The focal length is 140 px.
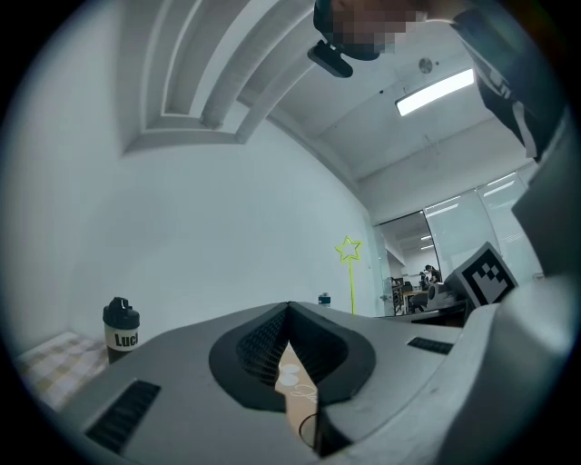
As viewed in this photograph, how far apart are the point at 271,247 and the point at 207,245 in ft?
1.048

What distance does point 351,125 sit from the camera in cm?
185.9

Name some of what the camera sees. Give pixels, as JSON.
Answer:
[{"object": "star", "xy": [349, 248]}]

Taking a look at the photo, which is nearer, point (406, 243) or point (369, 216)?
point (369, 216)

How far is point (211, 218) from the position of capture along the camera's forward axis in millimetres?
546

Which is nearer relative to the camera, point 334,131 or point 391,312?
point 391,312

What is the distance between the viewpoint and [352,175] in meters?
2.825

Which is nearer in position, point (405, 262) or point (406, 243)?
point (406, 243)

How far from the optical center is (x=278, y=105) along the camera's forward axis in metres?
1.569

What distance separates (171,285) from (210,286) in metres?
0.145

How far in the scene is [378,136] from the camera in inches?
77.15

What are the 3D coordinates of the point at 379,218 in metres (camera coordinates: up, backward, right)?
(0.307, -2.686, 1.934)

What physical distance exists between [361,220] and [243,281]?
6.178 ft

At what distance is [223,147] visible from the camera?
67.3 centimetres

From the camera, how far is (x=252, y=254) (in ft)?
2.073

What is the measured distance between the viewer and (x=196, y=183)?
531 mm

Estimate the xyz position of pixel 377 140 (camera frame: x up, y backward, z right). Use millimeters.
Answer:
(1726, -2031, 1604)

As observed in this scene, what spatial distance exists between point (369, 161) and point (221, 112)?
9.666 ft
